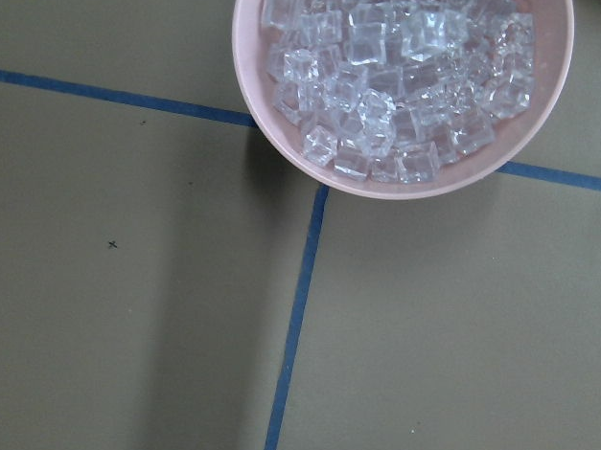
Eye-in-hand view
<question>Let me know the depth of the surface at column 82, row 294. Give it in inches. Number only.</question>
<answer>15.2</answer>
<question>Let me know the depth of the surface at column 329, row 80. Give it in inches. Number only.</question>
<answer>12.0</answer>
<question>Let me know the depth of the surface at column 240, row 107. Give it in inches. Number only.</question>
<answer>14.6</answer>
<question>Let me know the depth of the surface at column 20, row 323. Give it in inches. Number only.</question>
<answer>15.3</answer>
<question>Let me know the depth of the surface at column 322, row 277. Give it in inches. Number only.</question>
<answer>14.6</answer>
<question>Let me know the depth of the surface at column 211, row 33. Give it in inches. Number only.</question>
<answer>14.6</answer>
